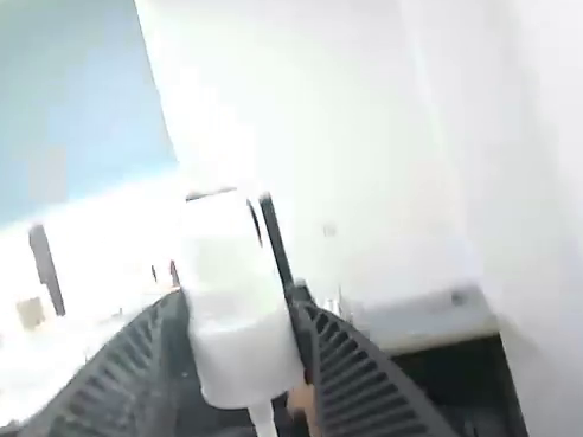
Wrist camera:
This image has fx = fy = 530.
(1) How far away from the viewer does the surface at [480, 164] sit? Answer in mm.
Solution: 1495 millimeters
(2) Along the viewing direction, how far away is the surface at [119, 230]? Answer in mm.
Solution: 2391 millimeters
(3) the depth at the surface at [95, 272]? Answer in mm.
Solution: 2465 millimeters
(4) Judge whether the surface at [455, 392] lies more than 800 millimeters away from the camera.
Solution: yes
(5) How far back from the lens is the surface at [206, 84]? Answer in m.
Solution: 1.838 meters
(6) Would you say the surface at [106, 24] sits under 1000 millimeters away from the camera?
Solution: no
